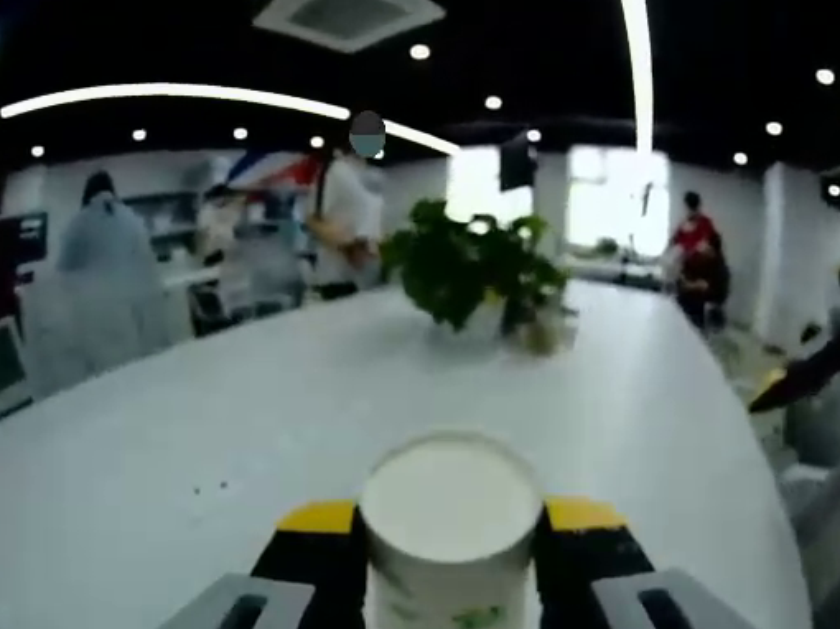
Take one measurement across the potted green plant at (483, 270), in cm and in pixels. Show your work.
Physical span ≈ 38.1 cm
Opposite edges: (381, 253), (563, 285)
Apparent span = sqrt((563 - 381)^2 + (285 - 253)^2) = 185 px
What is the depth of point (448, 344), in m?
0.749
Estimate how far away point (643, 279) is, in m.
2.564
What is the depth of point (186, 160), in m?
3.288
